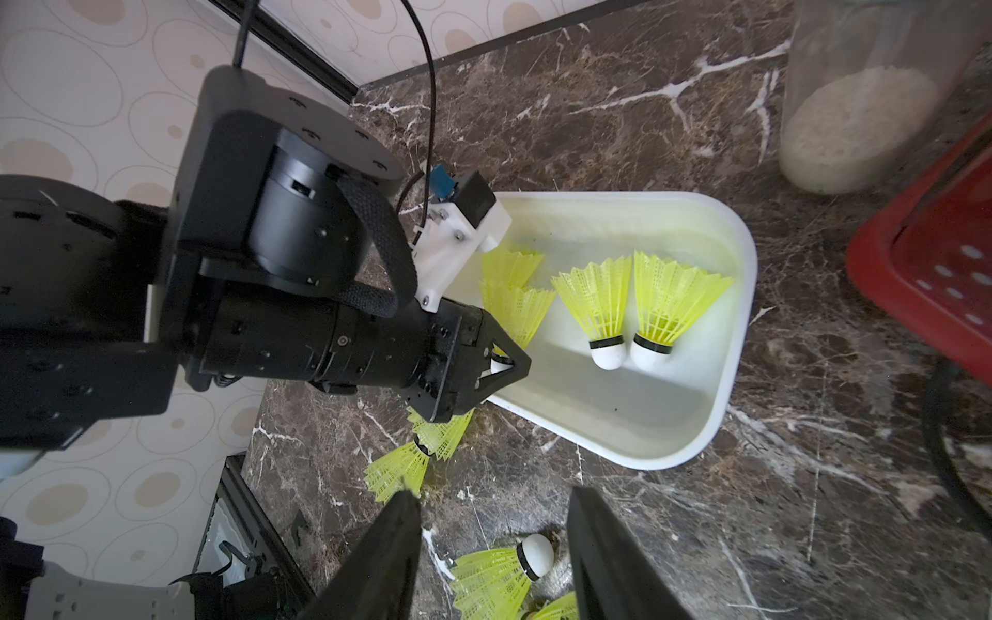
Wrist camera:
> To be placed on the neighbour shuttlecock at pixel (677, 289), does the white storage box at pixel (642, 418) have to go down or up in the frame?
up
> So in this frame, is the gripper off to the right or the left of the neighbour shuttlecock?
left
> Quick check: is the hand left or right of the white storage box at pixel (642, 418) in the frame?
left
